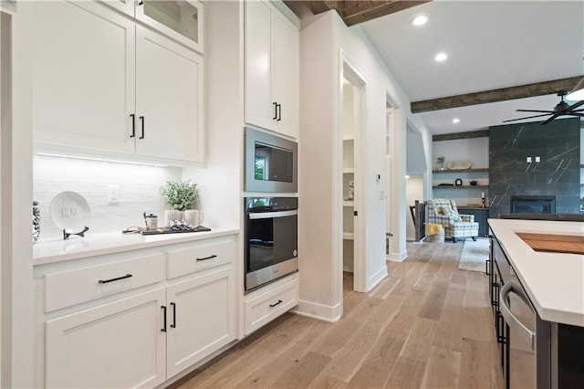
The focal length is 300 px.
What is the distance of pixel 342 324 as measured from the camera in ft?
8.32

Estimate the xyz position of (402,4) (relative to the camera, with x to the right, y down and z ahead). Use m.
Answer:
(0.98, -1.68, 2.65)

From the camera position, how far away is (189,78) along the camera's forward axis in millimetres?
2107

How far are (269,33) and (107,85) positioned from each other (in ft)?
4.14

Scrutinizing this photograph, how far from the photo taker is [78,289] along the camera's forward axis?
4.14 feet

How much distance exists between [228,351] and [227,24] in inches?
90.2

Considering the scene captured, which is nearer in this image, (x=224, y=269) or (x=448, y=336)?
(x=224, y=269)

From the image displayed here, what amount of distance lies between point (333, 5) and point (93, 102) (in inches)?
81.5

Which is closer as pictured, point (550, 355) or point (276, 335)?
point (550, 355)

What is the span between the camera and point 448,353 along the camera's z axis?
2.10 meters

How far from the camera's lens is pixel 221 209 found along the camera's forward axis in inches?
83.1

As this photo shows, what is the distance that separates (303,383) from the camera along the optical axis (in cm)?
174

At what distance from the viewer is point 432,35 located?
346cm

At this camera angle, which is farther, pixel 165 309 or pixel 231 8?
pixel 231 8

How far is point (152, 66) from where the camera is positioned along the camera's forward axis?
188 centimetres

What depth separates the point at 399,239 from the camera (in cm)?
497

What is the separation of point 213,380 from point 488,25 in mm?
4215

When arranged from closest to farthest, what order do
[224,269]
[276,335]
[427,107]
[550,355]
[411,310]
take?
[550,355], [224,269], [276,335], [411,310], [427,107]

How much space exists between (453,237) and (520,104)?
10.3ft

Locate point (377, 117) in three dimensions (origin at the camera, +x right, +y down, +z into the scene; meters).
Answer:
(1.07, -0.97, 3.77)

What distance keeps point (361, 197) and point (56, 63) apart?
9.08ft

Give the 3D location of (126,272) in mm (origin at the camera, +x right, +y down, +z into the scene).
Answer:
(-791, 372, 1429)

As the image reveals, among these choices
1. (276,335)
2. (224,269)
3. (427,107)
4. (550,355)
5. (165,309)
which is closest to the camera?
(550,355)
